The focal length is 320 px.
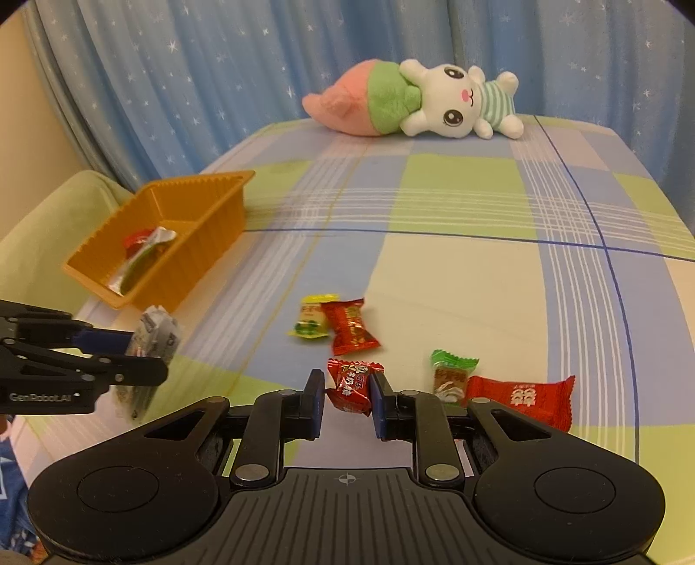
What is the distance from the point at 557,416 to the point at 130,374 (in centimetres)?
24.7

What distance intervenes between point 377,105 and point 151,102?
0.92 m

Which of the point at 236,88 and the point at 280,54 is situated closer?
the point at 280,54

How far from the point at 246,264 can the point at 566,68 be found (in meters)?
0.69

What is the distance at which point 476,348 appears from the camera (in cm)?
21.2

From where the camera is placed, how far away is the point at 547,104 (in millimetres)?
491

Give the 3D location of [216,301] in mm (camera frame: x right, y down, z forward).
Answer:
(-130, 1, 307)

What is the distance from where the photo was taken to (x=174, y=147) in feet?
3.17

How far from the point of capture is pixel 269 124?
726mm

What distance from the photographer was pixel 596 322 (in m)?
0.19

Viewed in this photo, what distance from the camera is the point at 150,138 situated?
0.92 meters

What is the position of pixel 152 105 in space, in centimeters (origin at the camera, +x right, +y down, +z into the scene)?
(-67.5, -68.0, 83.0)

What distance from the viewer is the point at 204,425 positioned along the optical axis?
0.07m

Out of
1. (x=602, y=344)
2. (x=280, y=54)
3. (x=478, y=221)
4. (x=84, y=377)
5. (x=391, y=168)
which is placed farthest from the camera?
(x=280, y=54)

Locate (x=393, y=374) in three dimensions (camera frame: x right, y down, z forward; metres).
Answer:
(0.032, 0.050, 0.215)

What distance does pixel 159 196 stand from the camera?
0.45 metres

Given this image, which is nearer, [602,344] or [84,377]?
[84,377]

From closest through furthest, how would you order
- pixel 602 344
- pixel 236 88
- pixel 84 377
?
pixel 84 377, pixel 602 344, pixel 236 88

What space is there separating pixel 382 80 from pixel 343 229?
267 millimetres

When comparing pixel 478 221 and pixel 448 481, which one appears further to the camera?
pixel 478 221

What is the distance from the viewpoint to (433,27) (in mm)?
441

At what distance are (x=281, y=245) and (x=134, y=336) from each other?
0.19 metres

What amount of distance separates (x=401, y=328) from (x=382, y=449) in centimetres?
9.2
